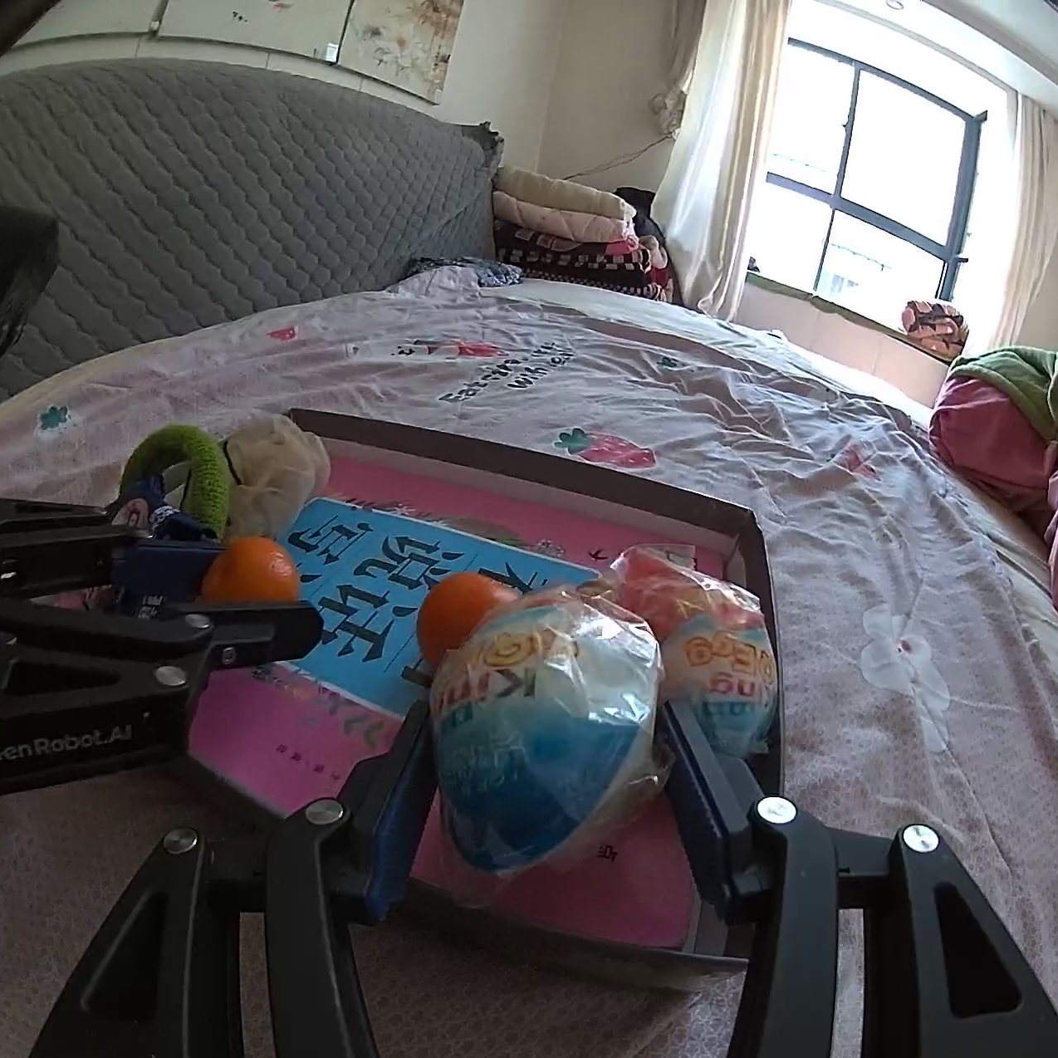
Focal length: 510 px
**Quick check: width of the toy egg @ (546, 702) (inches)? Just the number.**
1.7

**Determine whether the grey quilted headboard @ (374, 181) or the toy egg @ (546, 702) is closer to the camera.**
toy egg

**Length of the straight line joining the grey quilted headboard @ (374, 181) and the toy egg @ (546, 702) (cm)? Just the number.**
135.2

